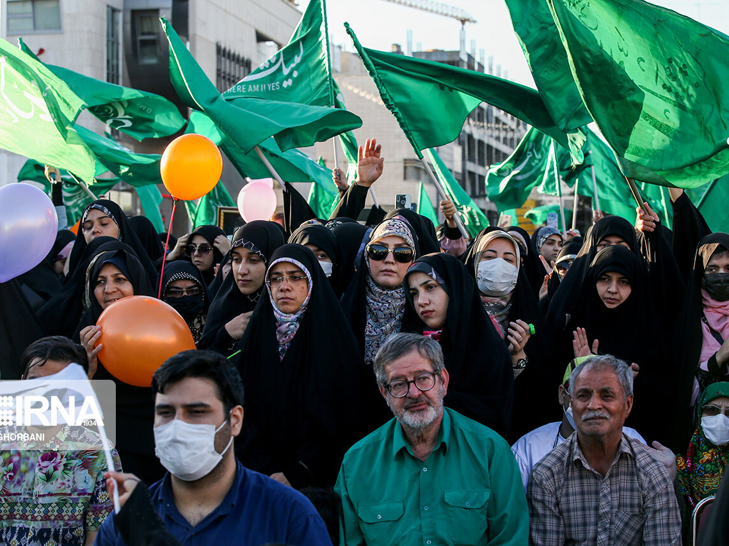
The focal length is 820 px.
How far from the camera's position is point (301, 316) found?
3734mm

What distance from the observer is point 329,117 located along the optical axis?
634 centimetres

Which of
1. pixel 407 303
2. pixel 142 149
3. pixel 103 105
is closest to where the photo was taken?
pixel 407 303

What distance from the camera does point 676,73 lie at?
4218 mm

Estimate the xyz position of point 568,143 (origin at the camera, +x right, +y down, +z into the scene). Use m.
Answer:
(1.35, -0.86, 5.47)

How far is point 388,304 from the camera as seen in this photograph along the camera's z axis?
4134 mm

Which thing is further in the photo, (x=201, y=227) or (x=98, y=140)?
(x=98, y=140)

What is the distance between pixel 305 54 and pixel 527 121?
2.92 meters

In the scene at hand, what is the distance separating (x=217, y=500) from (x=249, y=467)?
102cm

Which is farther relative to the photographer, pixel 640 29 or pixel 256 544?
pixel 640 29

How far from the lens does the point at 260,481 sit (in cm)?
251

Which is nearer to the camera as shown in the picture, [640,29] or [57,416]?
[57,416]

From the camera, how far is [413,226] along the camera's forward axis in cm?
514

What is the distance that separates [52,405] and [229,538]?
3.31ft

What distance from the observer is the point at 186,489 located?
247 centimetres

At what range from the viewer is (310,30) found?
7.46 m

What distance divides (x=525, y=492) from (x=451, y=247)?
127 inches

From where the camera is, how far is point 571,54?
4232mm

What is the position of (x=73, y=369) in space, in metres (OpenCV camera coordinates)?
(-1.01, 0.33, 2.84)

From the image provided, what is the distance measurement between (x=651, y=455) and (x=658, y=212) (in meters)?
5.62

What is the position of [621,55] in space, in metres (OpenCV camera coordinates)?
(1.32, -1.12, 4.24)

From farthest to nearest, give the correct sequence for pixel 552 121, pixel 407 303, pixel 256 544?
pixel 552 121 → pixel 407 303 → pixel 256 544

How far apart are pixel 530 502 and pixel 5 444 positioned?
201 centimetres
